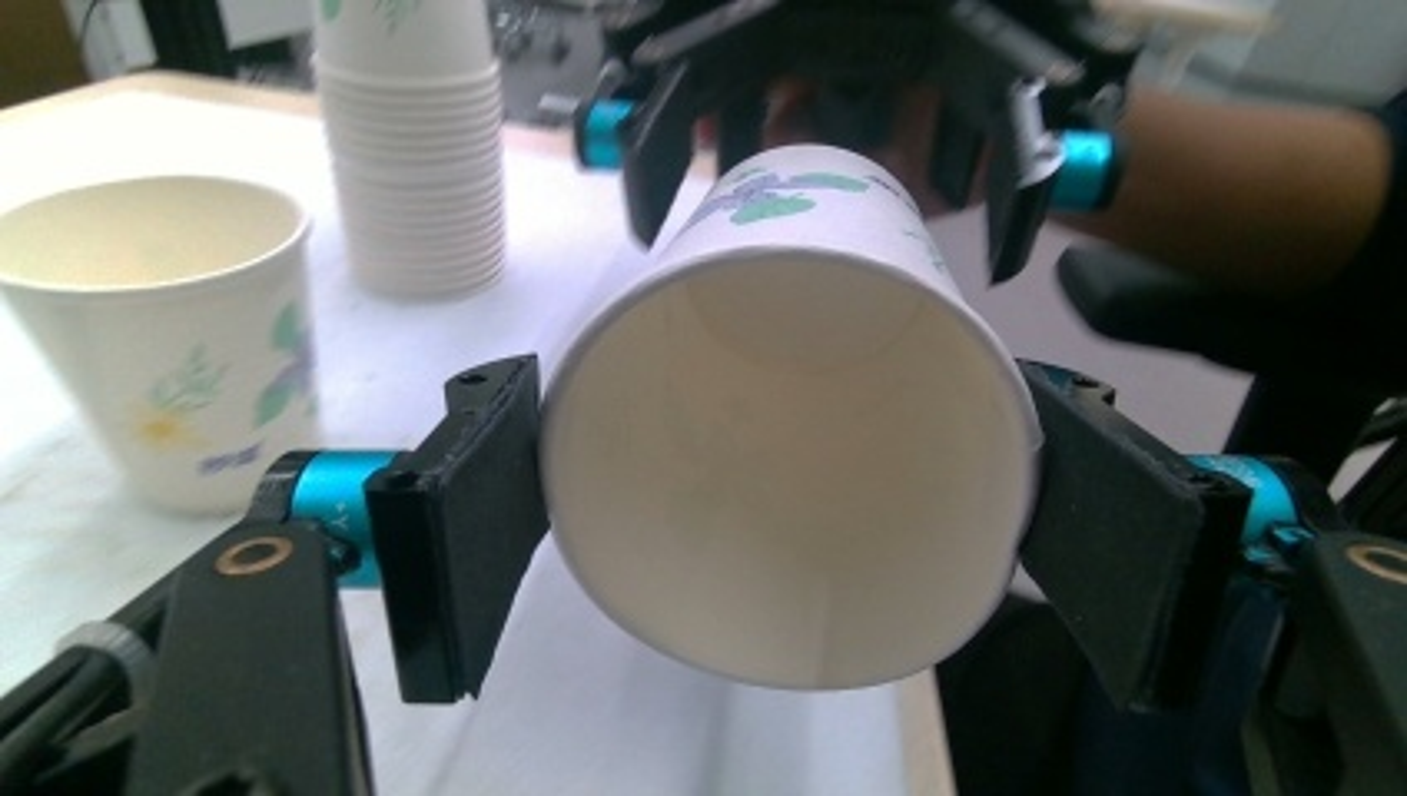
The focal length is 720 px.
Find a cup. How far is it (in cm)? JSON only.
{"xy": [154, 290], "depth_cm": 16.2}
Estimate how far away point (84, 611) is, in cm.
18.2
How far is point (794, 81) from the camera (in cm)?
19.5
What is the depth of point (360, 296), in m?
0.321
